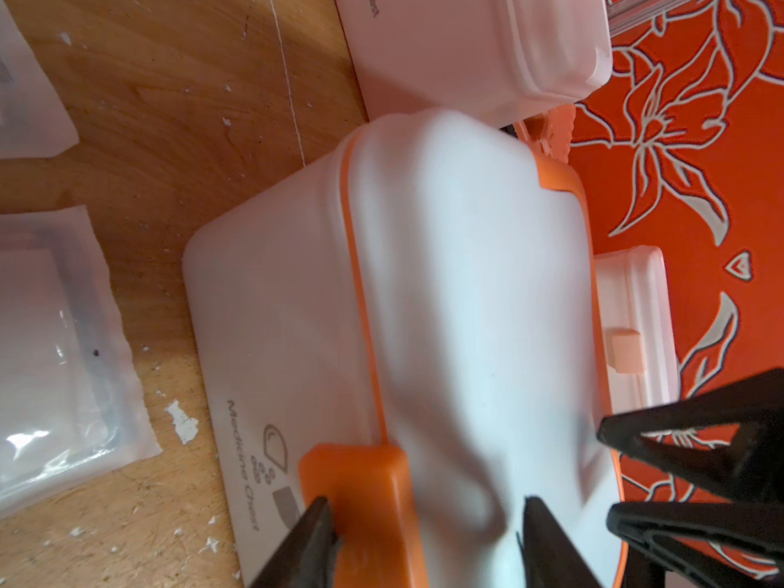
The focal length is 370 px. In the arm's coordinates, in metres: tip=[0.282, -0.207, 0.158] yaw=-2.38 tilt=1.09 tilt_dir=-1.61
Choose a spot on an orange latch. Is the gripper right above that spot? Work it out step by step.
Orange latch: at (360, 530)
Spot straight below the gripper: (431, 515)
Offset right in the image ≈ -0.011 m
Offset up in the image ≈ -0.003 m
Image right, in the arm's axes = (cos(yaw), sin(yaw)) = (cos(-2.38), sin(-2.38)) = (-0.724, -0.690)
Image up, in the arm's axes = (-sin(yaw), cos(yaw)) = (0.690, -0.724)
Move = offset right * image right + offset up * image up = -0.011 * (-0.724, -0.690) + (-0.003) * (0.690, -0.724) = (0.006, 0.010) m
Goal = tip + move = (0.282, -0.207) + (0.006, 0.010) = (0.288, -0.197) m
Length of the move = sqrt(0.006^2 + 0.010^2) = 0.012 m
Lined up (within 0.02 m)? 0.012 < 0.02, so yes
